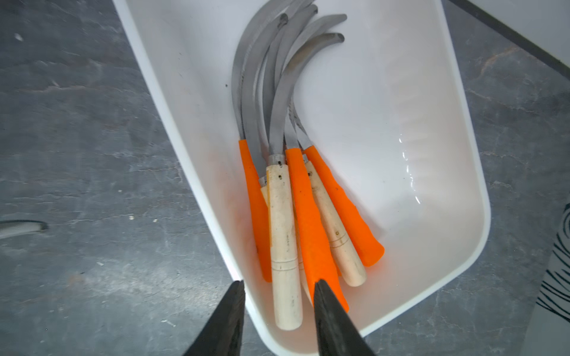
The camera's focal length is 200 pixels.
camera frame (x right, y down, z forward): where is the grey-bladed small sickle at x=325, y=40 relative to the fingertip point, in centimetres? (5.0, -19.2, 12.5)
